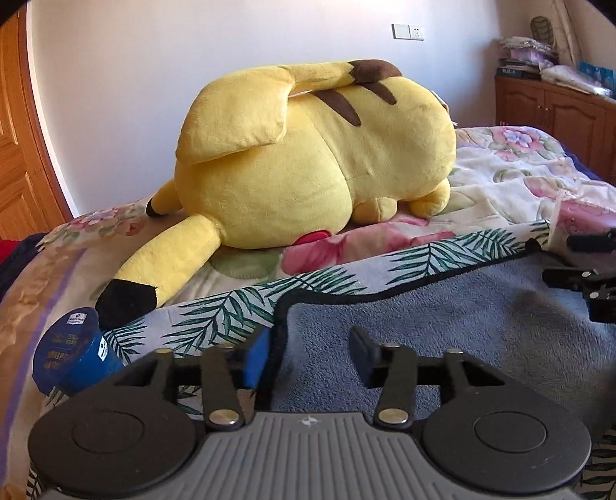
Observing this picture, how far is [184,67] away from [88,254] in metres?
1.04

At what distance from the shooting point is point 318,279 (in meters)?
0.25

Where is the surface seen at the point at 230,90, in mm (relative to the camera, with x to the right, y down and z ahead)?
(-84, -185, 252)

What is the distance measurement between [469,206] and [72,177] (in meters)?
1.70

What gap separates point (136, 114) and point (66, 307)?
3.802 feet

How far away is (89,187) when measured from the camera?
1.14 meters

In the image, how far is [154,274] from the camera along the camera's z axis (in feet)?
0.80

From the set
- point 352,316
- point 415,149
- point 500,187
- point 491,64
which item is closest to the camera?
point 352,316

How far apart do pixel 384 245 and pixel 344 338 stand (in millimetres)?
157

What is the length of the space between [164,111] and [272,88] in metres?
1.11

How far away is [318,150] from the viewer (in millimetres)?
300

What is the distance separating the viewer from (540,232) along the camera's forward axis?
0.834ft

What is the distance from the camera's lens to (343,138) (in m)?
0.31

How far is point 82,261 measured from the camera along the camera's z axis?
35.5 cm

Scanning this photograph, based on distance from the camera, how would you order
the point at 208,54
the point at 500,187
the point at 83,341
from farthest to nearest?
1. the point at 208,54
2. the point at 500,187
3. the point at 83,341

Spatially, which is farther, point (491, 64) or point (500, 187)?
point (491, 64)

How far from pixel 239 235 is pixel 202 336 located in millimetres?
124

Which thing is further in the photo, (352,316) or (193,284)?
(193,284)

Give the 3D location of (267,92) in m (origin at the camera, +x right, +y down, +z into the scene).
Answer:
(-0.046, -0.183, 0.261)

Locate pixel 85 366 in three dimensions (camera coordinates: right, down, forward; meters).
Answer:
(-0.139, 0.061, 0.128)

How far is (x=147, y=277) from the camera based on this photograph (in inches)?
9.51

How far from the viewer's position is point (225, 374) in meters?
0.08

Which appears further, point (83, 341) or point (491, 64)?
point (491, 64)
